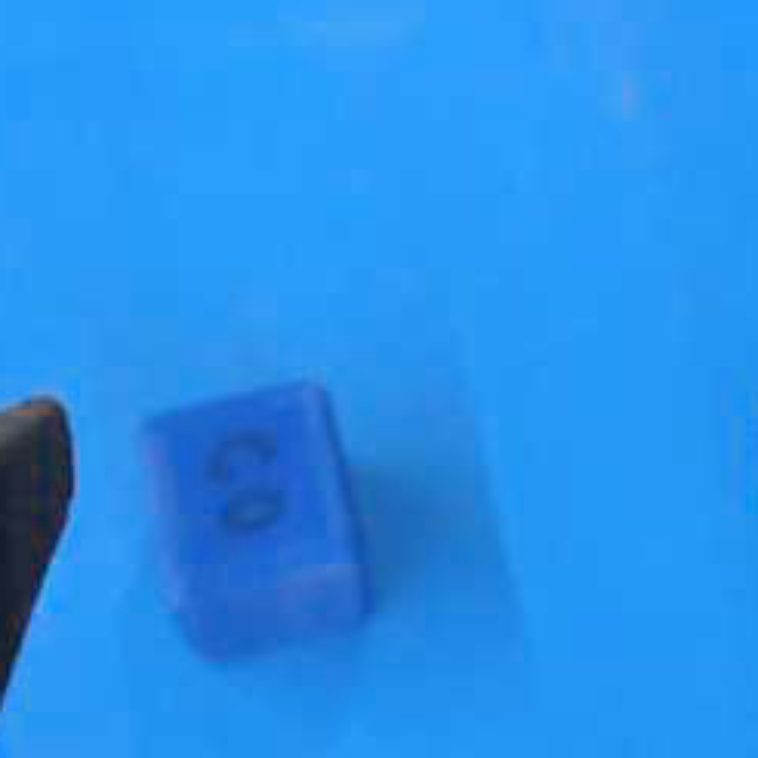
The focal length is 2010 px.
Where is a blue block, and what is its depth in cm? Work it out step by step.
Location: (251, 485)
Endpoints: (225, 398), (283, 638)
Span in the image = sqrt((283 - 225)^2 + (638 - 398)^2) = 247 px
Actual span: about 5.0 cm
Distance from the camera = focal length * actual span / span in the image = 2010 * 5.0 / 247 = 40.7 cm
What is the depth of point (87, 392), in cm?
44.2
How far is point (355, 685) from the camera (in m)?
0.41
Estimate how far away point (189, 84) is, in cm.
47.8
